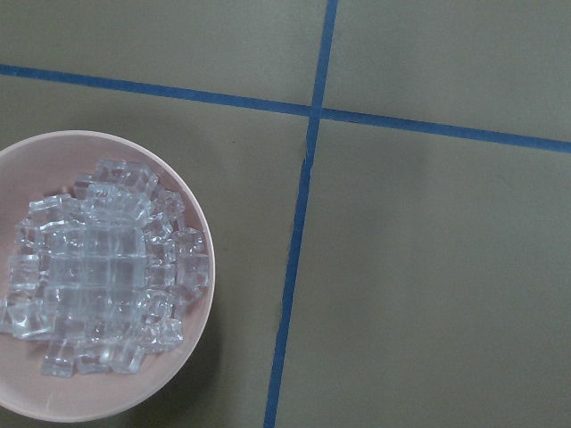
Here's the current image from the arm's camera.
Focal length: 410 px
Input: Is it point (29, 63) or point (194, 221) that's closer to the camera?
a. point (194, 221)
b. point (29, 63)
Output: a.
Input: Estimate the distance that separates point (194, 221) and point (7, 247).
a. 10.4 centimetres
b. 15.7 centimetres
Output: b.
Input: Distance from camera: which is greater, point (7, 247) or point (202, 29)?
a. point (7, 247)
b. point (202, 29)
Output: b.
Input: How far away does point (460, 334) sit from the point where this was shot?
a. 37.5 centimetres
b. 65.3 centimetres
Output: a.
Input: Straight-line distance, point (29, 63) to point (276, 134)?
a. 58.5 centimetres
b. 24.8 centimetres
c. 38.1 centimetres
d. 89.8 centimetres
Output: b.
